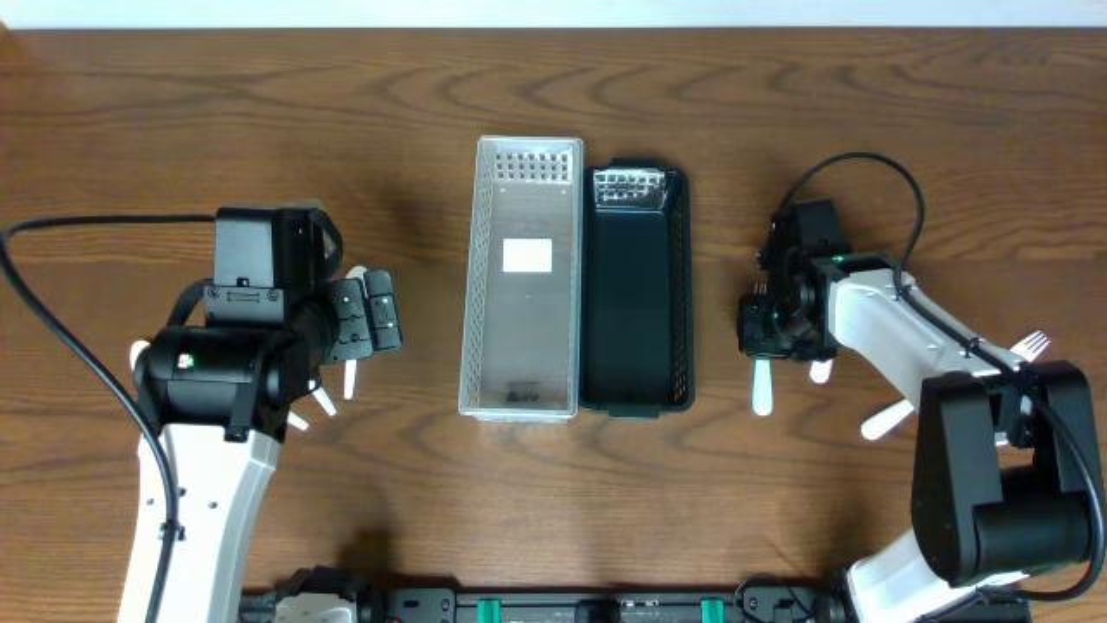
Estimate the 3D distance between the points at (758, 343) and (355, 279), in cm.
43.3
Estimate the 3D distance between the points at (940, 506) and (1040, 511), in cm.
5.3
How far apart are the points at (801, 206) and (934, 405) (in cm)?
31.3
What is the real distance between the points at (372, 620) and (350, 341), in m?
0.26
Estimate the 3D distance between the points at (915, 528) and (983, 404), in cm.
10.4
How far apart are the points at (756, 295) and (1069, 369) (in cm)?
39.1
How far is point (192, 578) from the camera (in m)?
0.41
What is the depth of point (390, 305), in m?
0.65
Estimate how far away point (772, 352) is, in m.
0.83
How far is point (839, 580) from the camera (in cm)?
70.8
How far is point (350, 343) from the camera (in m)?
0.63
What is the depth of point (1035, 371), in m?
0.47
